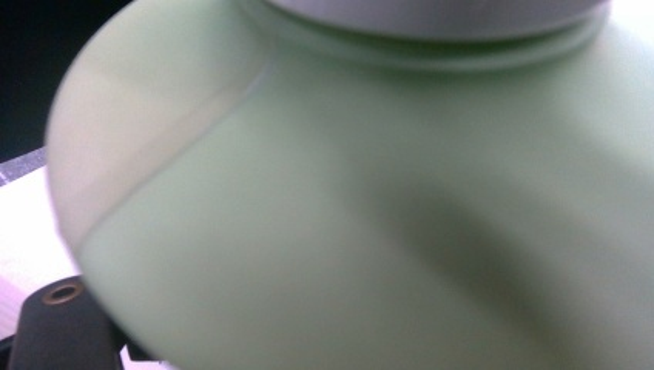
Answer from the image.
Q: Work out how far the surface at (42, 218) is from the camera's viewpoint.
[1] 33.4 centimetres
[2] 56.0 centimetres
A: 1
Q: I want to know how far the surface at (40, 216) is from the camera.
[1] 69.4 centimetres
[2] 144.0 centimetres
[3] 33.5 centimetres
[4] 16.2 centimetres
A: 3
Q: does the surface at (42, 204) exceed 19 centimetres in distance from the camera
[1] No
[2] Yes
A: 2
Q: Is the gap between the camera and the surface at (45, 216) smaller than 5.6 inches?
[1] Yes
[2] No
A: 2
